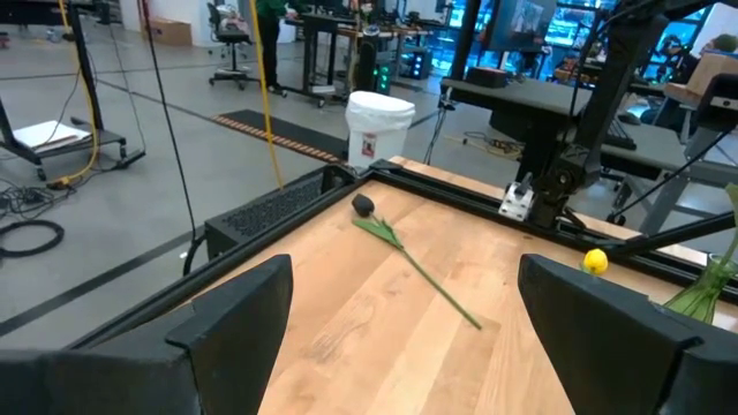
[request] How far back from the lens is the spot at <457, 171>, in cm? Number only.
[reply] 336.6
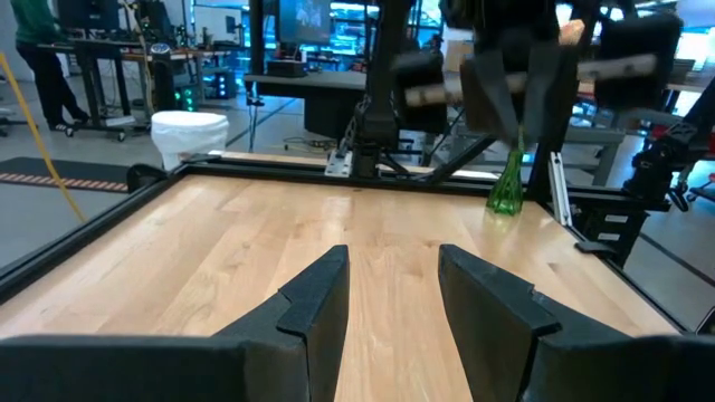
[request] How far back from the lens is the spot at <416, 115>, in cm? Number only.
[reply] 30.5
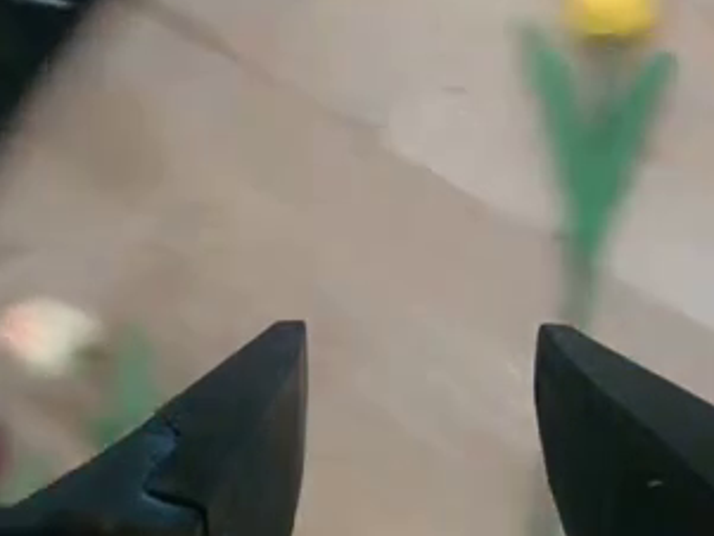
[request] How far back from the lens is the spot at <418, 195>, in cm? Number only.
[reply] 33.2
